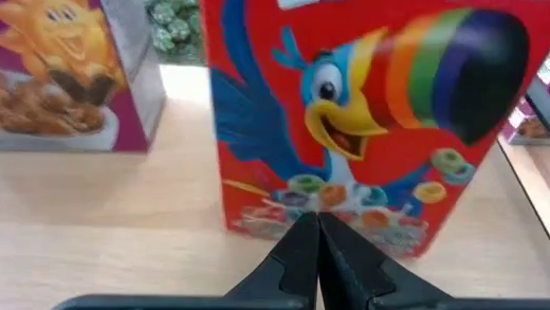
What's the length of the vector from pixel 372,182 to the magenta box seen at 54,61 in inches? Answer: 4.5in
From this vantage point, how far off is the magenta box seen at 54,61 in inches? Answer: 4.7in
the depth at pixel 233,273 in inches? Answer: 4.8in
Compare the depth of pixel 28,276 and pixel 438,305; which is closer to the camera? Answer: pixel 438,305
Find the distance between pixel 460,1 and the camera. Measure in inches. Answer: 2.5in
